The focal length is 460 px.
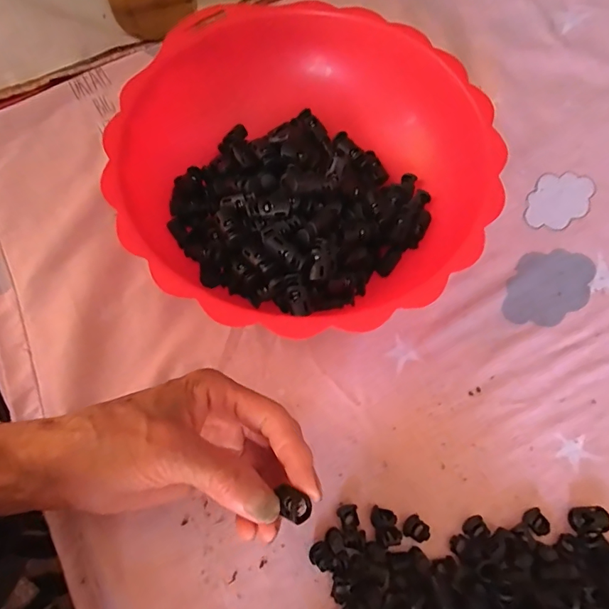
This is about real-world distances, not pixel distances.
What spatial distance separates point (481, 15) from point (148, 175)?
1.136 feet

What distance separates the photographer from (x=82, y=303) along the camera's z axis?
325mm

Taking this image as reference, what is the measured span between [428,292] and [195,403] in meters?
0.14

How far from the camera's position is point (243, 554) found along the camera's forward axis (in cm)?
26.6

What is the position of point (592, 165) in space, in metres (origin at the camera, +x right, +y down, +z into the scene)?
(0.233, -0.113, 0.377)

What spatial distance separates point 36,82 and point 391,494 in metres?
0.43

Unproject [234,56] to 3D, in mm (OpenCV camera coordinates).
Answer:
(-51, -180, 335)

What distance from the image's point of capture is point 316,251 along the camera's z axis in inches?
11.15

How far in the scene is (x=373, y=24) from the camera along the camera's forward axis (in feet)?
1.07

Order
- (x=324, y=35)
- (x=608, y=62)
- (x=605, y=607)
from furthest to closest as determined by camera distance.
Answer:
1. (x=608, y=62)
2. (x=324, y=35)
3. (x=605, y=607)

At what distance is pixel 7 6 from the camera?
41.4cm

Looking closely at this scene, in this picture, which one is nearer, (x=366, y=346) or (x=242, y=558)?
(x=242, y=558)

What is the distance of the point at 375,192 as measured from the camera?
0.33m

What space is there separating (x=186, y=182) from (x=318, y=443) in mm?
200

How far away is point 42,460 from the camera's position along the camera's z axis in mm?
216

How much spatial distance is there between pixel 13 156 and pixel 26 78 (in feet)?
0.27

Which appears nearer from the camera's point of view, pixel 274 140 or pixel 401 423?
pixel 401 423

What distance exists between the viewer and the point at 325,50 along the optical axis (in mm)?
335

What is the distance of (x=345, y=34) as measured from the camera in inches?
12.97

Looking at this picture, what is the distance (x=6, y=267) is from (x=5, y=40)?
0.741 feet

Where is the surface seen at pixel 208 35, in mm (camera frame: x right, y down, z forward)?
(-67, -189, 323)

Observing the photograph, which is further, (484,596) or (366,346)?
(366,346)

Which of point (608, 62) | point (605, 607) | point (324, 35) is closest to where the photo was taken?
point (605, 607)
